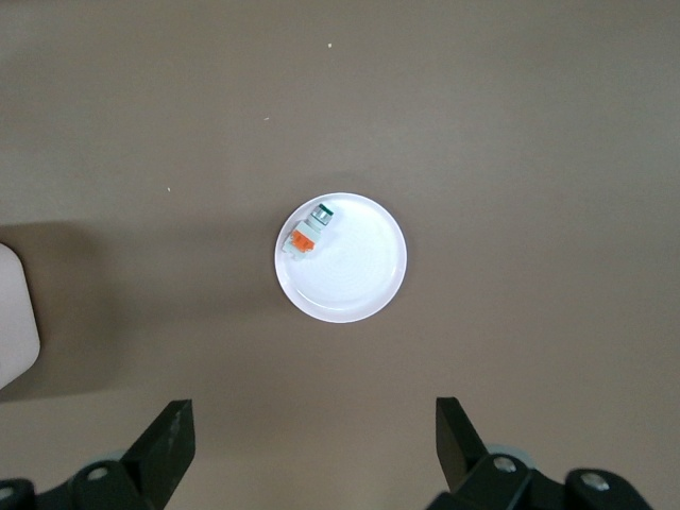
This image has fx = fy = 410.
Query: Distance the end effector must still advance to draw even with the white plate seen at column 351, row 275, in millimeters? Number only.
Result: 430
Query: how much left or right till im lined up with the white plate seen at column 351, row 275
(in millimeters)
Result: right by 28
